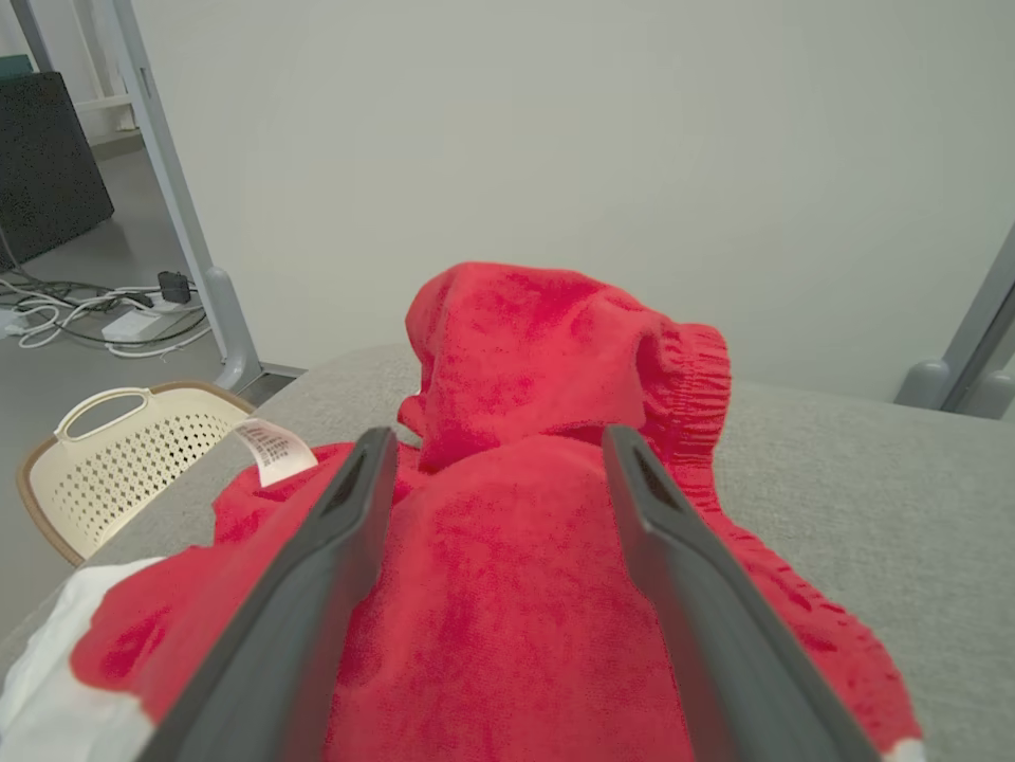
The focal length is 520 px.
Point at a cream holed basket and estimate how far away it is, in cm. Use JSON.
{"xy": [142, 454], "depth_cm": 69.9}
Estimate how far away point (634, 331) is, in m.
0.14
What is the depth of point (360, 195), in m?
0.65
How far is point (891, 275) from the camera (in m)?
0.54
